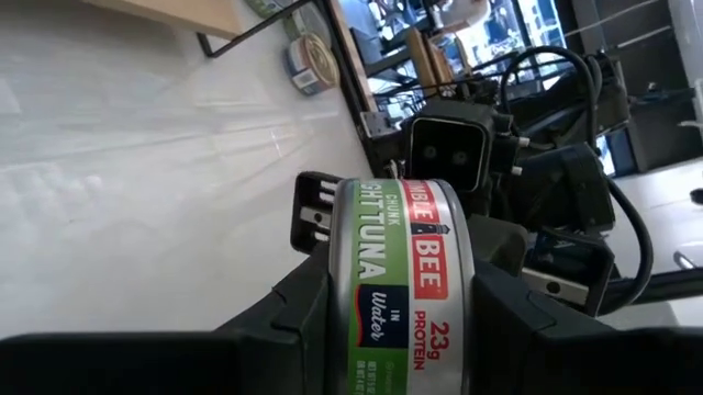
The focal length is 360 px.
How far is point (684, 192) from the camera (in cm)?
346.3
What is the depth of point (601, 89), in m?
0.375
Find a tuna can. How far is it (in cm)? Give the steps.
Pixel: (309, 58)
Edges: (298, 39), (323, 90)
Size in pixels = √((323 - 298)² + (90 - 39)²) = 57 px
Physical size ≈ 7.4 cm
Distance from the camera = focal length × physical size / size in pixels = 360 × 7.4 / 57 = 46.7 cm
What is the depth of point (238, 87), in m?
0.392
